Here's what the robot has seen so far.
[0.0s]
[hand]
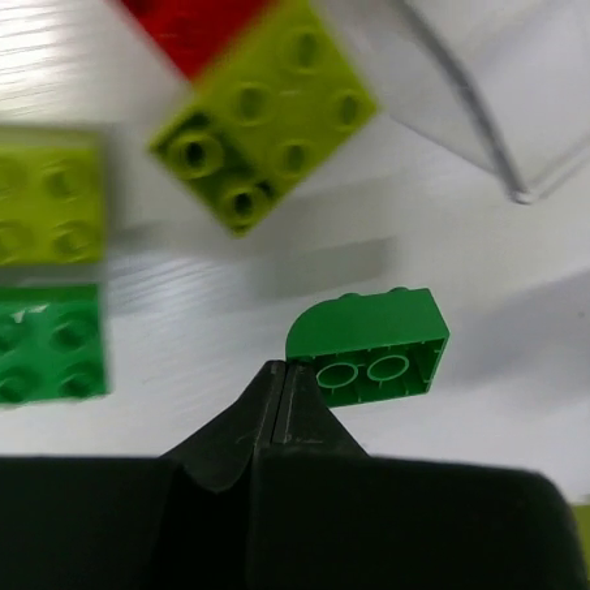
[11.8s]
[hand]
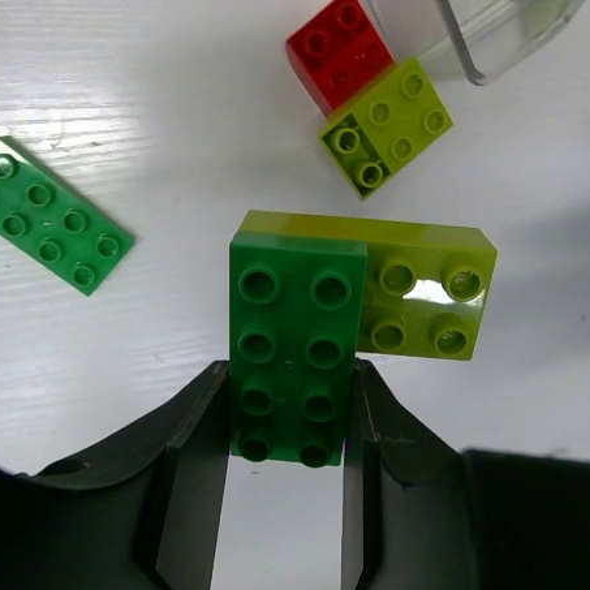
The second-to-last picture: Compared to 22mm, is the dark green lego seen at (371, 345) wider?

Yes

